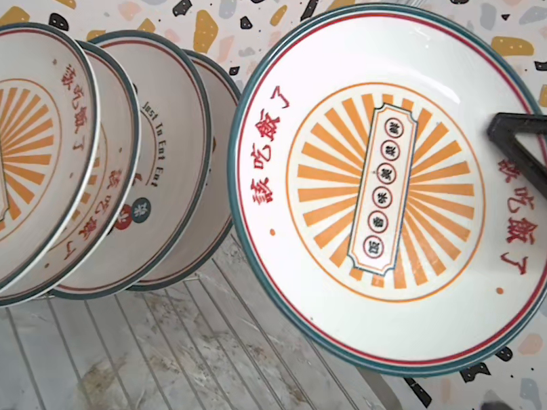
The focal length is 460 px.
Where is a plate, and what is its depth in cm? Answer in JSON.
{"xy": [400, 236], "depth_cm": 26.8}
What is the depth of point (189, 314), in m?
0.468
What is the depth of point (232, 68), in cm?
73.2
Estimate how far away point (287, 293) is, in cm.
24.0
